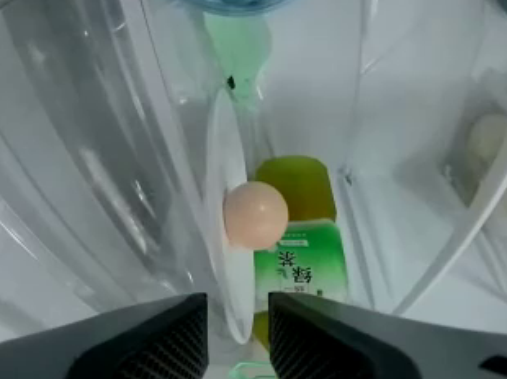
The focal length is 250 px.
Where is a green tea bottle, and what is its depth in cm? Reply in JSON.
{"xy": [300, 249], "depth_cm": 23.5}
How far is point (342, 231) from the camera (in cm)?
36.0
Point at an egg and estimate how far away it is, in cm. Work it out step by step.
Location: (252, 214)
Endpoints: (255, 182), (255, 250)
Size in pixels = 250 − 182 = 68 px
Physical size ≈ 4.1 cm
Depth = focal length × physical size ÷ size in pixels = 250 × 4.1 ÷ 68 = 15.1 cm
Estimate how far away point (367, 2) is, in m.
0.27
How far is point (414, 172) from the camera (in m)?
0.43
